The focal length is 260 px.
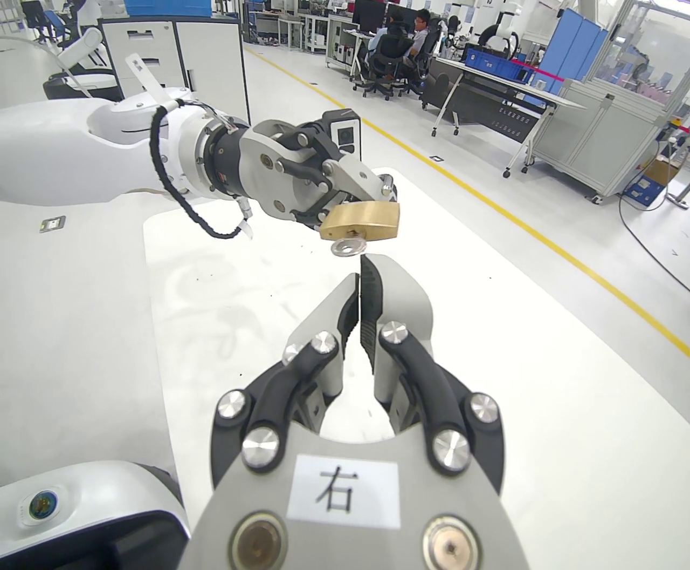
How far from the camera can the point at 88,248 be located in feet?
4.164

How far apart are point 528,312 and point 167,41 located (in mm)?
2460

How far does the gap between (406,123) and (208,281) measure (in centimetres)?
339.9

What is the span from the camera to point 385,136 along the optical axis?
2764 mm

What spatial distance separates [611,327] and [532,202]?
3.966ft

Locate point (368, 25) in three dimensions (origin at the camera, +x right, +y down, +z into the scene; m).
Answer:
(0.300, -3.918, 3.872)

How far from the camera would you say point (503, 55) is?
2.578 meters

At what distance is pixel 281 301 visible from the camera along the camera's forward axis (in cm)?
39.4

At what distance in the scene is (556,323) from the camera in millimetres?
408

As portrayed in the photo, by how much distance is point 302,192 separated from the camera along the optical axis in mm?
193

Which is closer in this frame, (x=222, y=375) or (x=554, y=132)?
(x=222, y=375)

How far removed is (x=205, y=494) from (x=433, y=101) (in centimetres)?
420.7

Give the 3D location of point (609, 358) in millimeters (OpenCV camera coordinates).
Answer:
(404, 136, 370)

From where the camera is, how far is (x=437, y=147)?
2691 millimetres

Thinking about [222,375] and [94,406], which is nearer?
[222,375]

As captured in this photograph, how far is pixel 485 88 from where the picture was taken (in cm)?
242.5

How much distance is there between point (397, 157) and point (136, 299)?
7.542ft

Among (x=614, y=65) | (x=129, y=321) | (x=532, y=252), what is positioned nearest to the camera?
(x=129, y=321)

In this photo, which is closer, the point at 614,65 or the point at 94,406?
the point at 94,406

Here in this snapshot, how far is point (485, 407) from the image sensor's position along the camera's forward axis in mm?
65

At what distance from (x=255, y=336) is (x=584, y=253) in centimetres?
229.0

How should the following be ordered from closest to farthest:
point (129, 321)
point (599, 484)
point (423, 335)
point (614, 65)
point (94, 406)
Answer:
point (423, 335) → point (599, 484) → point (94, 406) → point (129, 321) → point (614, 65)

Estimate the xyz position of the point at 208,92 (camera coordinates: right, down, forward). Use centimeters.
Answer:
(-105.7, -133.9, 182.3)
